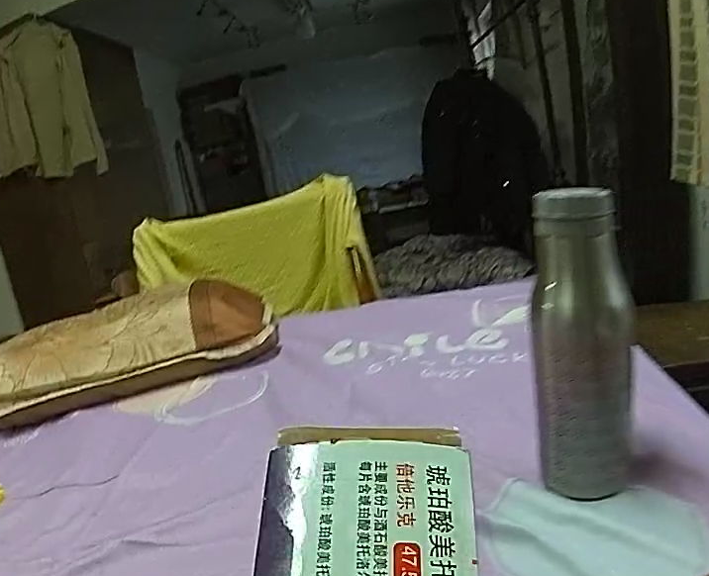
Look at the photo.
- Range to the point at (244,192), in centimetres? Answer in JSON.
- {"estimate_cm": 548.9}
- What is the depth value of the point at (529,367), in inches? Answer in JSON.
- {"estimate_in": 25.3}
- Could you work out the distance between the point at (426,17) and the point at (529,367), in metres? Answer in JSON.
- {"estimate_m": 5.038}
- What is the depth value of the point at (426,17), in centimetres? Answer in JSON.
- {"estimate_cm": 498.8}
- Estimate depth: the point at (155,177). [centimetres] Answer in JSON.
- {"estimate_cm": 354.8}
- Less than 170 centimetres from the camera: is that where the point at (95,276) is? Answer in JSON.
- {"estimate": false}
